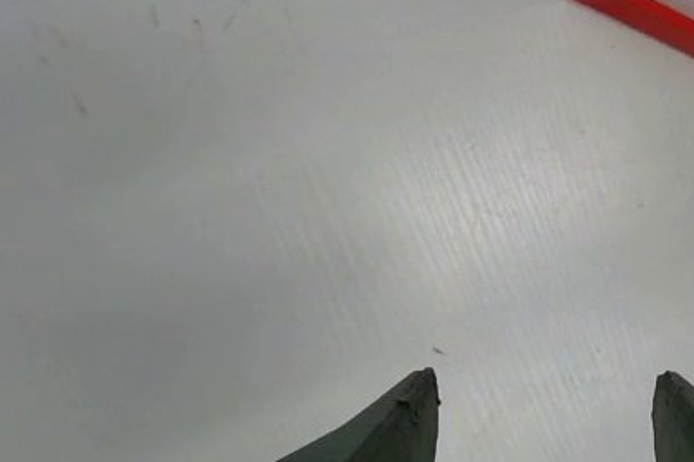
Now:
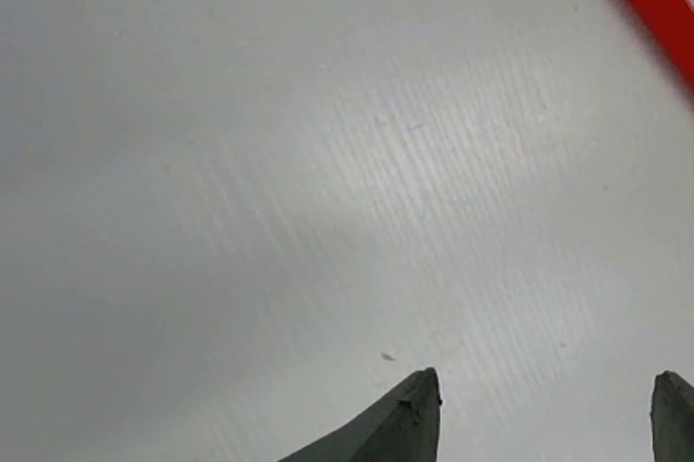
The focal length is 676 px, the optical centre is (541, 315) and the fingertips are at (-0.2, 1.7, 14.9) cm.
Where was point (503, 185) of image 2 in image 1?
[545, 200]
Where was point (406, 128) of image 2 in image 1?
[461, 148]
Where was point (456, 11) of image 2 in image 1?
[508, 48]
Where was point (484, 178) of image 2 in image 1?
[528, 193]
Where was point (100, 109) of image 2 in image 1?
[208, 128]
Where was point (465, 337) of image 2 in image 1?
[508, 337]
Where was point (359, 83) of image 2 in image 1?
[422, 109]
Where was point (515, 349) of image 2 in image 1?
[554, 351]
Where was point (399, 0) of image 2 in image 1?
[459, 39]
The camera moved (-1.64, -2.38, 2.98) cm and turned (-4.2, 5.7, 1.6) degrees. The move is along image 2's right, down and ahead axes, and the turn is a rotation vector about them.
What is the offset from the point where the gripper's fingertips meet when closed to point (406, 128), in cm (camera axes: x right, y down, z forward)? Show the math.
Match in image 1: (461, 148)
Lens distortion: small
Without the rotation = (461, 148) rotated by (4.2, -5.7, -1.6) degrees = (384, 94)
Shift in y = 94 - 128 = -34 px
Pixels from centre = 94 - 315 = -221 px
Depth = (focal length · move down - pixels from centre · move ahead) / shift = (676 · (-2.38) - (-221) · 2.98) / (-34) = (-1608.88 - (-658.58)) / (-34) = -950.3 / (-34) = 27.9 cm
Right of the camera = (x - centre x) · depth / focal length = (406 - 541) · 27.9 / 676 = -5.6 cm
Down from the camera = (y - centre y) · depth / focal length = (128 - 315) · 27.9 / 676 = -7.7 cm
From the fingertips = (right, down, depth) - fingertips = (-5.6, -7.7, 27.9) - (-0.2, 1.7, 14.9) = (-5.4, -9.4, 13.0) cm
Is that point where the fingertips would close? no
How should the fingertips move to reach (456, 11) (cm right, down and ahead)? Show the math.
Match in image 1: (508, 48)
Lens distortion: small
Without the rotation = (508, 48) rotated by (4.2, -5.7, -1.6) degrees = (429, -12)
Shift in x = 429 - 456 = -27 px
Pixels from centre = 429 - 541 = -112 px
Depth = (focal length · move right - pixels from centre · move ahead) / shift = (676 · (-1.64) - (-112) · 2.98) / (-27) = (-1108.64 - (-333.76)) / (-27) = -774.88 / (-27) = 28.7 cm
Right of the camera ≈ -3.6 cm
Down from the camera ≈ -13.1 cm
From the fingertips = (right, down, depth) - fingertips = (-3.6, -13.1, 28.7) - (-0.2, 1.7, 14.9) = (-3.4, -14.8, 13.8) cm
Is that point where the fingertips would close? no
